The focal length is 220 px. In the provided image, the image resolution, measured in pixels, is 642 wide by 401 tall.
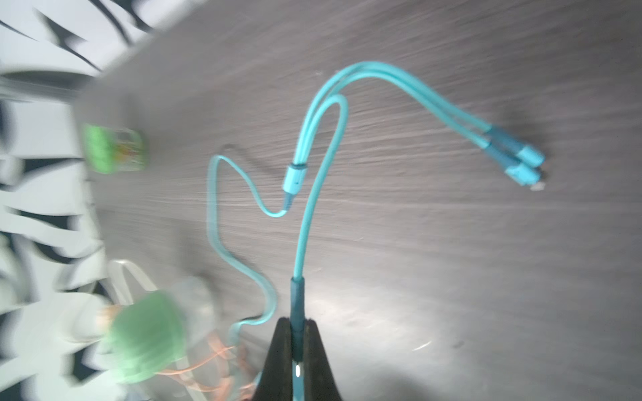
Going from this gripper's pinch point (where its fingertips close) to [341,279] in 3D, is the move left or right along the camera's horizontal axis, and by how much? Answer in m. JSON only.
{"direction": "right", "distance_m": 0.030}

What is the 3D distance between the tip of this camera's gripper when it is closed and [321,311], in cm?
14.7

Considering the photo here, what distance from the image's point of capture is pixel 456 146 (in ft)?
0.482

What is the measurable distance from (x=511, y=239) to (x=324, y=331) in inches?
7.04

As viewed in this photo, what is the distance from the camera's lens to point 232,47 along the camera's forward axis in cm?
24.1

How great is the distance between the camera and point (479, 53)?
13.4cm

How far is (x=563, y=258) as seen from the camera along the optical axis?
0.420 ft

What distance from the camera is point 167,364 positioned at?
0.875 ft

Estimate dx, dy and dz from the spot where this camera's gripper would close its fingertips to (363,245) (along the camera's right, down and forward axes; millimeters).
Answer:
(46, -15, 99)

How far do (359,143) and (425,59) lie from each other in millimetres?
66

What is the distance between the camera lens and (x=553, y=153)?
0.405 feet

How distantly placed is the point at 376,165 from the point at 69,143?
79.9 cm

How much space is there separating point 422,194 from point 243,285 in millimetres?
240

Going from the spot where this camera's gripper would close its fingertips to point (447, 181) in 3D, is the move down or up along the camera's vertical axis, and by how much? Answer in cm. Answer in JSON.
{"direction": "up", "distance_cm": 6.4}

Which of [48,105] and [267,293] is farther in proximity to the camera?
[48,105]

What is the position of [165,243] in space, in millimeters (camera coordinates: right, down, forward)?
(-254, 67, 397)

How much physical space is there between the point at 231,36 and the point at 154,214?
0.314 meters

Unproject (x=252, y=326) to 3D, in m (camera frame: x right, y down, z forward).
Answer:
(-0.076, 0.155, 0.300)

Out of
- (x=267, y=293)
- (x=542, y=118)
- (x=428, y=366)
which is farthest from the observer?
(x=267, y=293)

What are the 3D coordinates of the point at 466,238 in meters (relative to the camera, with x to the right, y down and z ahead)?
(0.107, 0.023, 0.152)

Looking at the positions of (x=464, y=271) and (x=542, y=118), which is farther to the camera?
(x=464, y=271)

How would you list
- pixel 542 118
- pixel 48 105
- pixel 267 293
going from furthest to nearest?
1. pixel 48 105
2. pixel 267 293
3. pixel 542 118

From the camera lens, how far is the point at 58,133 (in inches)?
22.32

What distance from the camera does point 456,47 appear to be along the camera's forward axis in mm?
139

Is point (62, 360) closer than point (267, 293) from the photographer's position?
No

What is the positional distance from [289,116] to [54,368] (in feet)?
2.913

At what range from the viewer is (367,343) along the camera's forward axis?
20.7cm
